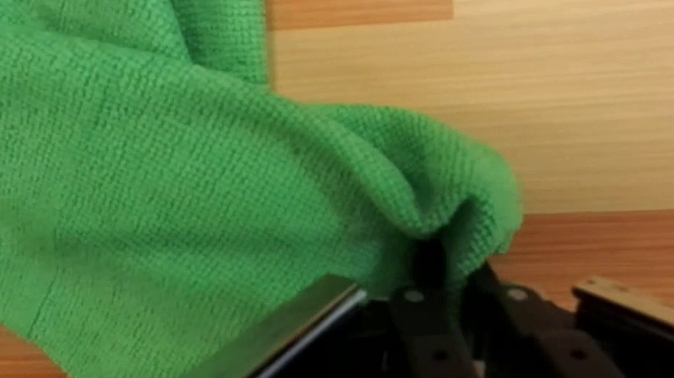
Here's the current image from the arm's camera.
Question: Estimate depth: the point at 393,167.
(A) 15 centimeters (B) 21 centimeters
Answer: (A) 15 centimeters

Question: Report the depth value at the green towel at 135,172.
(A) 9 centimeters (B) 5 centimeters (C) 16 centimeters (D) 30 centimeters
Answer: (C) 16 centimeters

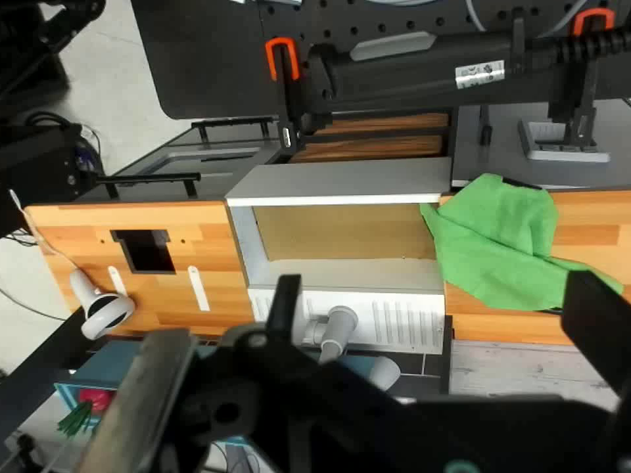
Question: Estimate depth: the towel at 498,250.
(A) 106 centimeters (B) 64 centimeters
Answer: (B) 64 centimeters

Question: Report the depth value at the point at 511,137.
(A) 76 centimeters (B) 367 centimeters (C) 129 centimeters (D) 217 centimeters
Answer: (A) 76 centimeters

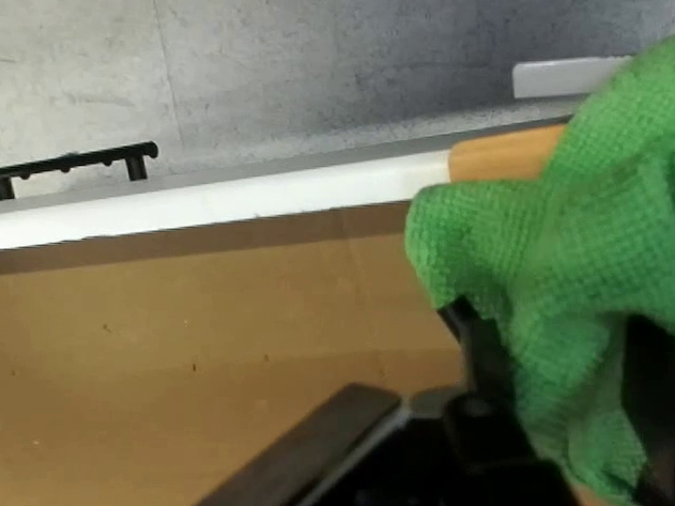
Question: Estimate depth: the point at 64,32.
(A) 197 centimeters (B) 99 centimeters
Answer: (B) 99 centimeters

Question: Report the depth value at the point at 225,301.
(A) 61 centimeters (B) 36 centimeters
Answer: (B) 36 centimeters

